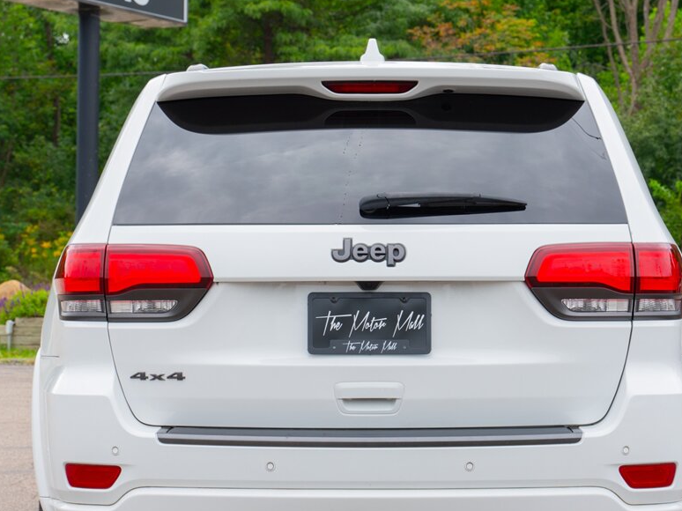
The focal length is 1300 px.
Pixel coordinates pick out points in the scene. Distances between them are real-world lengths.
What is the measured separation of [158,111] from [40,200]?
42.7 meters

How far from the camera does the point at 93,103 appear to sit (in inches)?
543

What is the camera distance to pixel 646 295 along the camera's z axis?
11.9 feet

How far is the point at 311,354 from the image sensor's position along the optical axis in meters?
3.56

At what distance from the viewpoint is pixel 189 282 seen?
359 cm

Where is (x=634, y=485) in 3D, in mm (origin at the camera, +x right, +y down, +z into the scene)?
(810, 632, 3532)

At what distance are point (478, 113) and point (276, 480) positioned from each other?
1239mm

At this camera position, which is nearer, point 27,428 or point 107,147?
point 27,428

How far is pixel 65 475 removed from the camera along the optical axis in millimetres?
3648

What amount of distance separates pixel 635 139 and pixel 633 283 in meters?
28.5

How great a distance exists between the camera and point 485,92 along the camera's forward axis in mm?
3851

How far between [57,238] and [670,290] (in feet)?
129

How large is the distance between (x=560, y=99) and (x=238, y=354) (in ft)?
4.13

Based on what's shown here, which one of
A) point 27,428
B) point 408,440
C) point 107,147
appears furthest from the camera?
point 107,147

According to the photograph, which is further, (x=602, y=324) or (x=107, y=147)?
(x=107, y=147)

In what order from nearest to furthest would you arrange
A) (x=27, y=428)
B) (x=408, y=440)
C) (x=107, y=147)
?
(x=408, y=440), (x=27, y=428), (x=107, y=147)

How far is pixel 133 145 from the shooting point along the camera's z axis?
3.90 m

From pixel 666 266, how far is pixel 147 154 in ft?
5.06

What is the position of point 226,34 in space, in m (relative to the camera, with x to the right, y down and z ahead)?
(-3.55, -6.87, 40.91)

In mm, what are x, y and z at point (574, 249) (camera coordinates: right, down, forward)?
(648, -16, 3585)

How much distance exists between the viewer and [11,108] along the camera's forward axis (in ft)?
156

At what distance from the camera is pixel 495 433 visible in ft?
11.5

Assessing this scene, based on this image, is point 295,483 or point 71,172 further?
point 71,172
